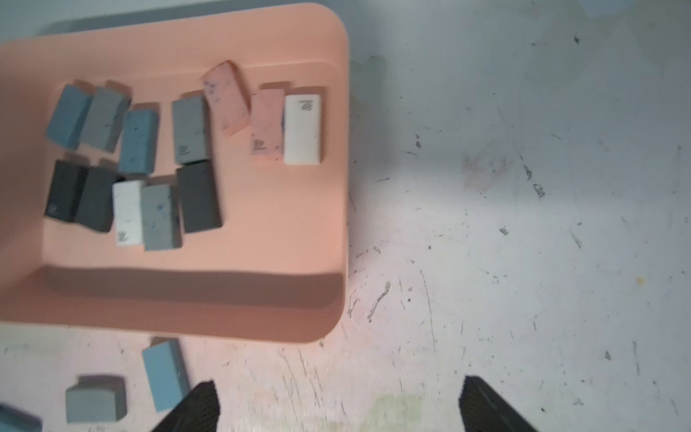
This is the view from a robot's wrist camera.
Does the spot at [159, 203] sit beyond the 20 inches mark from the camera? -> no
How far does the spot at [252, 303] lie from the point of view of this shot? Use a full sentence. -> The scene depth at the spot at [252, 303] is 8 inches.
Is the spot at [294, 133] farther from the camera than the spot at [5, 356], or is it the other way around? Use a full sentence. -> Of the spot at [294, 133] and the spot at [5, 356], the camera is farther from the spot at [5, 356].
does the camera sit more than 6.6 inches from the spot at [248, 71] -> yes
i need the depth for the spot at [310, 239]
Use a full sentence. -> In this image, the depth of the spot at [310, 239] is roughly 8 inches.
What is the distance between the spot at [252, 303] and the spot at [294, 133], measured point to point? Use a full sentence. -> distance from the spot at [252, 303] to the spot at [294, 133] is roughly 5 inches
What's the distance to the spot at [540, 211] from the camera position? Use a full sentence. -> The depth of the spot at [540, 211] is 8 inches.
